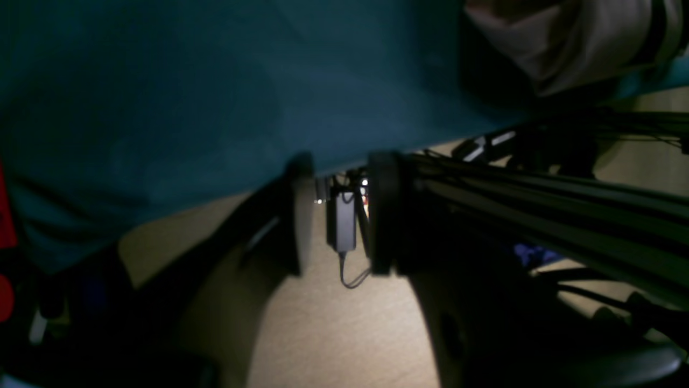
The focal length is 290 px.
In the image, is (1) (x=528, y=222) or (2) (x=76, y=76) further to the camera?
(1) (x=528, y=222)

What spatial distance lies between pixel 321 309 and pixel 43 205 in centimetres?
98.2

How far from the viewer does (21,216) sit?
140mm

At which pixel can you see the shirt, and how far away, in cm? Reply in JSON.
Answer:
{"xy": [565, 42], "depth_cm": 17.1}

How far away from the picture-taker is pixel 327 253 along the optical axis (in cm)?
101.2

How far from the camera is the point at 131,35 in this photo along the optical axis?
0.14 metres

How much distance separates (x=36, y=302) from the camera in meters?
0.16

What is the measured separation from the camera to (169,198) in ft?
0.51

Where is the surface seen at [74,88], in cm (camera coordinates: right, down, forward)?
(-12.9, -5.1, 13.5)

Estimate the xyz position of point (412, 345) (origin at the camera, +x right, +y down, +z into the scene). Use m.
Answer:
(0.247, 0.592, 1.164)

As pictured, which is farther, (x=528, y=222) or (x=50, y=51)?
(x=528, y=222)

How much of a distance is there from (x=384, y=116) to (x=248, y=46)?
8.2 centimetres

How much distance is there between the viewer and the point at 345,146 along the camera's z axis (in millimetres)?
173

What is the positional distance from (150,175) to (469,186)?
0.34 m

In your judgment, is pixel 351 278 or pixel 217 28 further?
pixel 351 278

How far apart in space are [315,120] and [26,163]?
141 mm

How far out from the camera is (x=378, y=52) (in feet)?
0.54

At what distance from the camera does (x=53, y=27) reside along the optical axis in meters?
0.13
